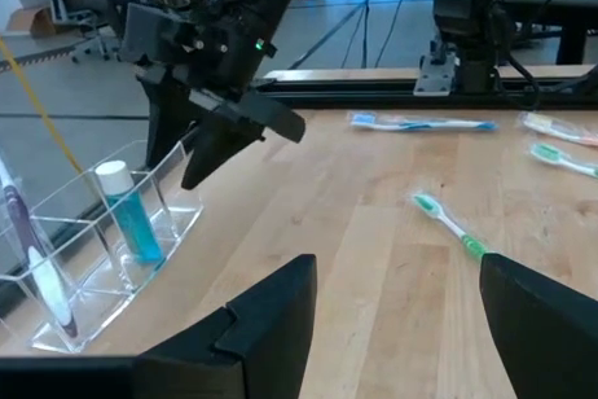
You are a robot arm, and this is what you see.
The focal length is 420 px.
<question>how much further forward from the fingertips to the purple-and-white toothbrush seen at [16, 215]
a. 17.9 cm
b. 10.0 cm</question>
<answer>a.</answer>
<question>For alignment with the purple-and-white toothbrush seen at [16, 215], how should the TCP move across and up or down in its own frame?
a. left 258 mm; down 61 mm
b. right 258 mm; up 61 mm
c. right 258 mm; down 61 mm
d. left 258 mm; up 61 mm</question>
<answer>a.</answer>
